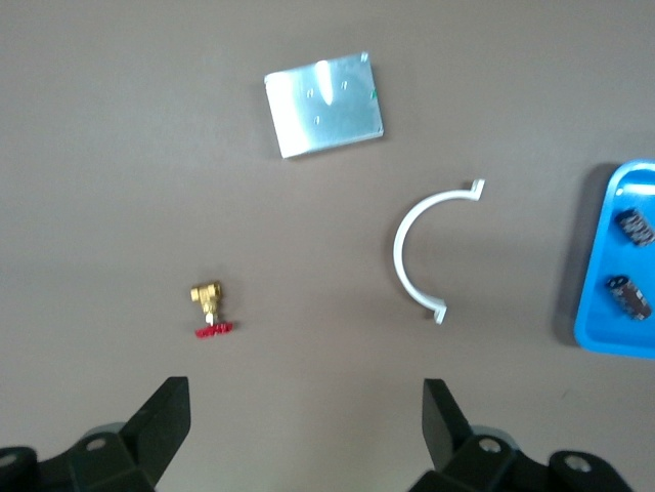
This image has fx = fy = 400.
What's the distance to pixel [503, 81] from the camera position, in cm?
Depth: 51.9 cm.
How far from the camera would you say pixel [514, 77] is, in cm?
Roughly 51.8 cm.
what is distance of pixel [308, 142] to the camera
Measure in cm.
Depth: 49.7 cm.
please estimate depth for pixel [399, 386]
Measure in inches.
The depth is 23.3 in.
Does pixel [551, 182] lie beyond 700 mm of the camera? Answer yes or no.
no
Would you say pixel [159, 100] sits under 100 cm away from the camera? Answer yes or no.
yes
